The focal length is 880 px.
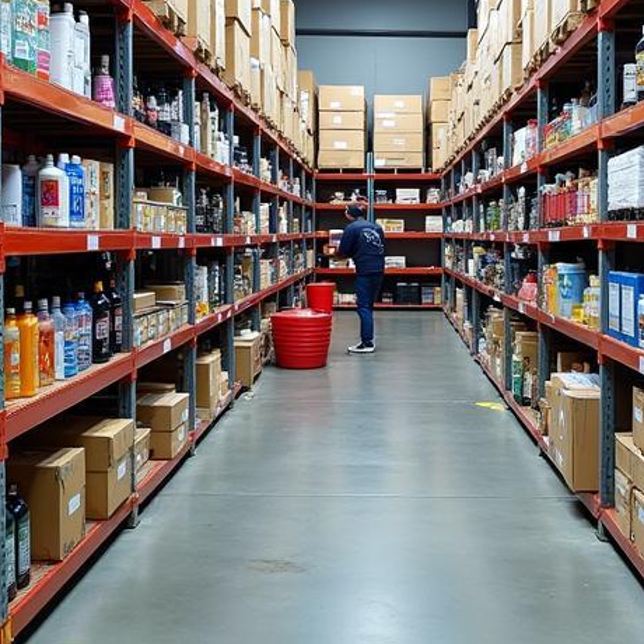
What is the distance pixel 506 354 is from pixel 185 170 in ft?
10.0

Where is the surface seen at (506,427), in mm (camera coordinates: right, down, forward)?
(1300, 734, 6152)

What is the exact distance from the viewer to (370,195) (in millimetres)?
14036

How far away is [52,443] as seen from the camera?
376cm

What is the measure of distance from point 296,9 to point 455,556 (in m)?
14.6

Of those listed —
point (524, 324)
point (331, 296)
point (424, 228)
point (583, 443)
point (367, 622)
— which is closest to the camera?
point (367, 622)

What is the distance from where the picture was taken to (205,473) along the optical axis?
5.05m

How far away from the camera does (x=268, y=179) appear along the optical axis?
933cm

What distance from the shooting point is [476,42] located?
32.6 feet

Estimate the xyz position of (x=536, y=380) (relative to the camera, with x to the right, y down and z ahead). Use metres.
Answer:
(1.46, 0.39, 5.90)

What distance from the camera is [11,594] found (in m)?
2.90

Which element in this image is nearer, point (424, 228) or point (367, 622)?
point (367, 622)

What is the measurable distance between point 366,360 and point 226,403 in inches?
118

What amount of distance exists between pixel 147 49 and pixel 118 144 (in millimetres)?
927

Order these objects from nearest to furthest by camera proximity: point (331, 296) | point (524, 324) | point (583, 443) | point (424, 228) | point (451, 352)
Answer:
point (583, 443) → point (524, 324) → point (451, 352) → point (331, 296) → point (424, 228)

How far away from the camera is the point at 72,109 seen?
3.15m

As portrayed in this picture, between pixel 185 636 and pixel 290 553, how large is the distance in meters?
0.81

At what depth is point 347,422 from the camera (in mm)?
6307

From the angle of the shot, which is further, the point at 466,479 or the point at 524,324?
the point at 524,324

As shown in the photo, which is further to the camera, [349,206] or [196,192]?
[349,206]

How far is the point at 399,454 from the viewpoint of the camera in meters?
5.38

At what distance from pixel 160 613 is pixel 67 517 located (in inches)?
19.4

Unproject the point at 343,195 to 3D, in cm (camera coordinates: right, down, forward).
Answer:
(42, -236, 1610)
